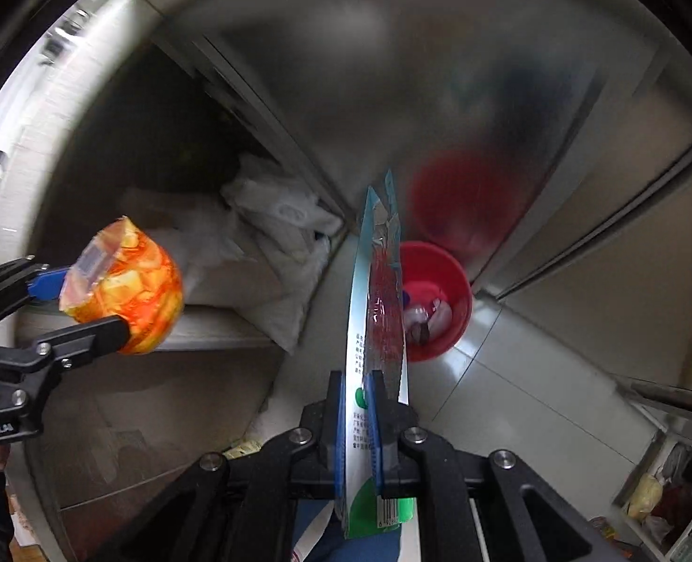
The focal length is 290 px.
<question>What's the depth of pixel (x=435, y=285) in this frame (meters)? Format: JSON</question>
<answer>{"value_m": 0.646}</answer>
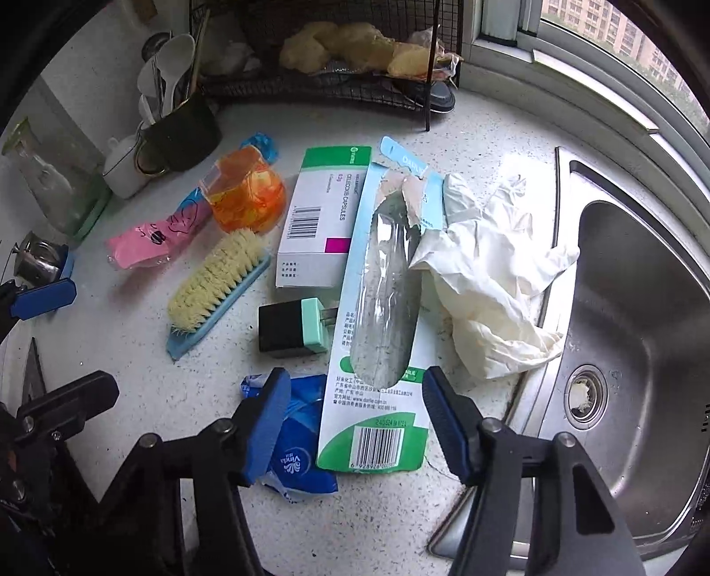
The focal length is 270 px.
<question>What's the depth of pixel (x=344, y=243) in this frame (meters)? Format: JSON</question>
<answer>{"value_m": 0.171}</answer>
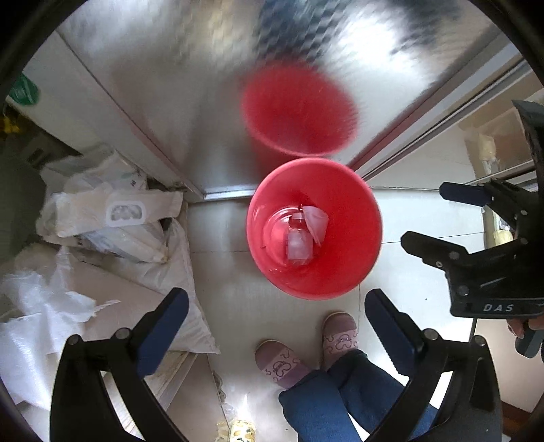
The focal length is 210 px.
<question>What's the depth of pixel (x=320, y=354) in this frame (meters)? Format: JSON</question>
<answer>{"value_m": 0.506}</answer>
